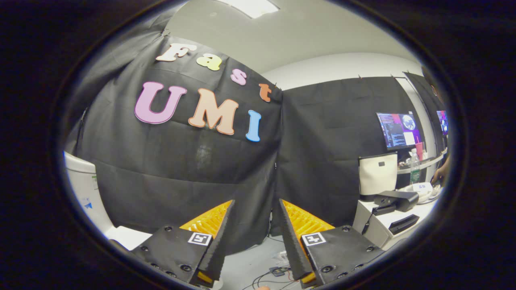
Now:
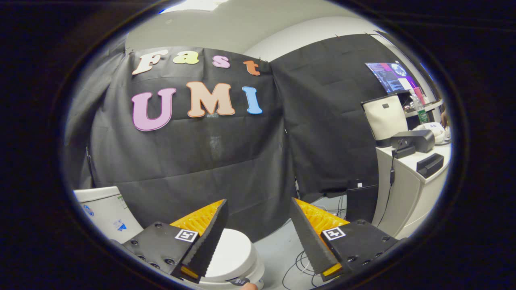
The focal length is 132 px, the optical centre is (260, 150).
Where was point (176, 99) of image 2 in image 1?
[183, 101]
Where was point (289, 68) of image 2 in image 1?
[300, 102]
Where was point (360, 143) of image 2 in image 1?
[344, 191]
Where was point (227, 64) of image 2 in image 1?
[243, 81]
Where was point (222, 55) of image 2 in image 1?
[242, 71]
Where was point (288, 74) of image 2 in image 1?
[296, 108]
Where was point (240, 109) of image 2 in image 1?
[239, 131]
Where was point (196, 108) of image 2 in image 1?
[199, 117]
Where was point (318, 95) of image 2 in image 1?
[318, 136]
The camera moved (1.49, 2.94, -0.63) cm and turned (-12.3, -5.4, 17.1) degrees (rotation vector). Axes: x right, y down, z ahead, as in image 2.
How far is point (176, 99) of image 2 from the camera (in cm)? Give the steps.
Same point in image 1: (183, 101)
Lens distortion: too large to triangulate
Depth by eye ≈ 63.7 cm
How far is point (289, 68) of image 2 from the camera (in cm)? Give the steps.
Same point in image 1: (300, 102)
Lens distortion: too large to triangulate
Depth by eye ≈ 114.9 cm
